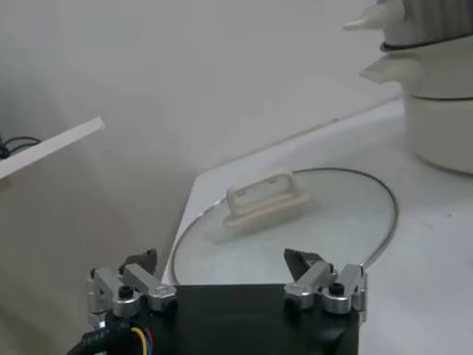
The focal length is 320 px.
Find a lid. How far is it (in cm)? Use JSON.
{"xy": [342, 229], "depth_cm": 35.2}
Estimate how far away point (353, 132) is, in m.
0.585
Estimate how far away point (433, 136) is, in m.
0.348
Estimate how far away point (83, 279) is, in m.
0.929
